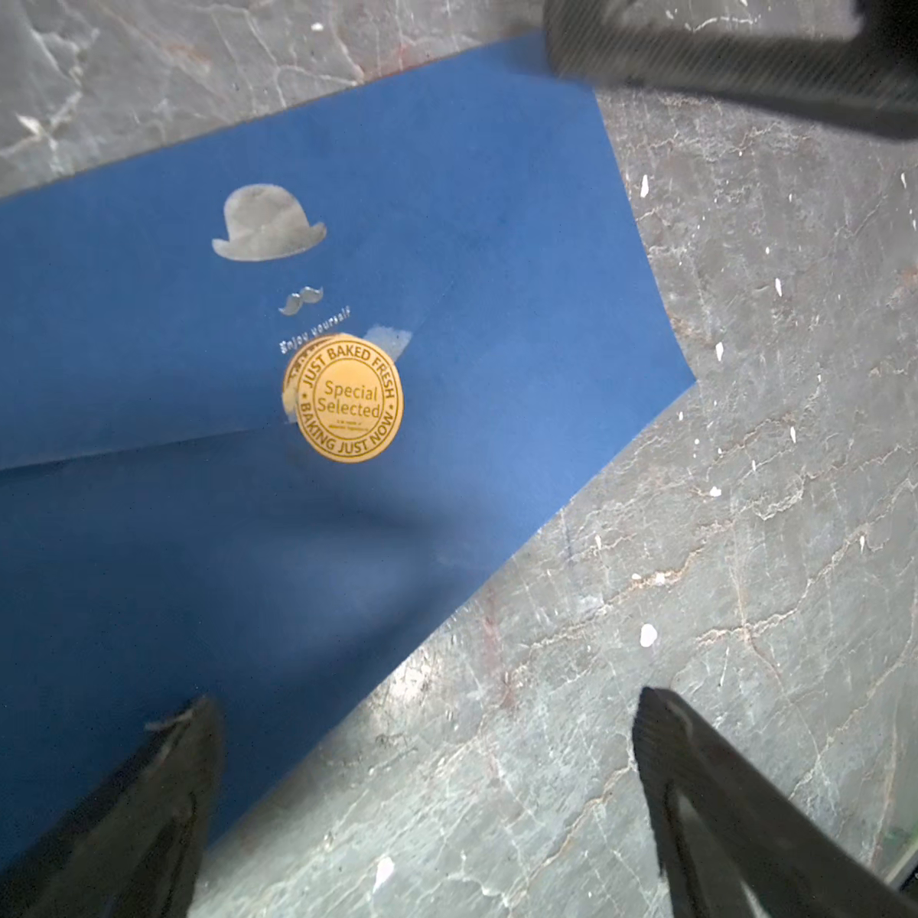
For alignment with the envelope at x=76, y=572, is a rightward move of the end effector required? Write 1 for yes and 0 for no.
0
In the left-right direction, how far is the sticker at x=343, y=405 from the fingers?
left: 0.7 in
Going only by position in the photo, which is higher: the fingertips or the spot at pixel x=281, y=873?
the fingertips
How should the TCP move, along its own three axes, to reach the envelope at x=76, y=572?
left: 2.4 in, up: 1.2 in, forward: 0.2 in
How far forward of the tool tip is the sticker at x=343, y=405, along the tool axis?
around 1.6 in
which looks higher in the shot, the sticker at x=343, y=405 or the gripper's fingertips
the sticker at x=343, y=405
